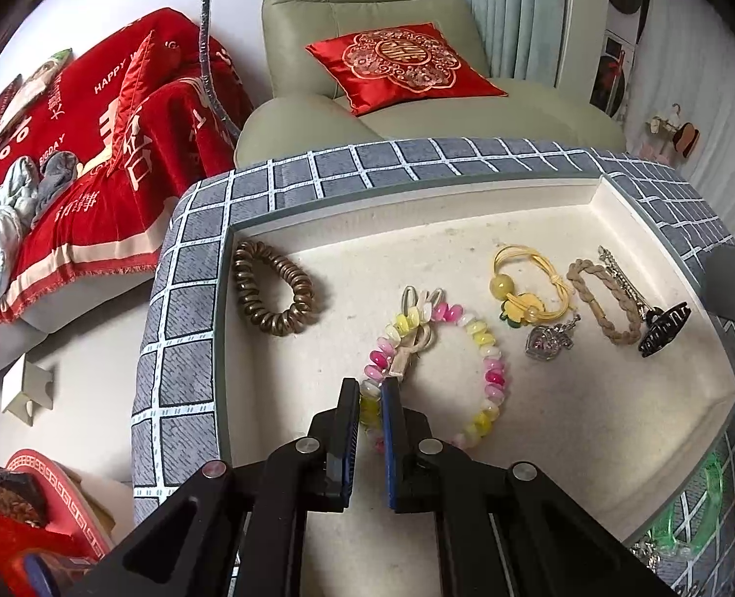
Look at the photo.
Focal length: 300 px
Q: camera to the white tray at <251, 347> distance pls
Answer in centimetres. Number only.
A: 14.1
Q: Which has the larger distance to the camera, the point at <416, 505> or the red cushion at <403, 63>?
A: red cushion at <403, 63>
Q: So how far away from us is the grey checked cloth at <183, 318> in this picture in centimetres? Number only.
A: 16.0
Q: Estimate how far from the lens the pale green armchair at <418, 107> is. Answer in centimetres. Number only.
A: 55.8
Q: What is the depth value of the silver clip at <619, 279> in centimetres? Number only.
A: 15.2
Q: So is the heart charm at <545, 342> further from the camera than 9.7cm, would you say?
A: Yes
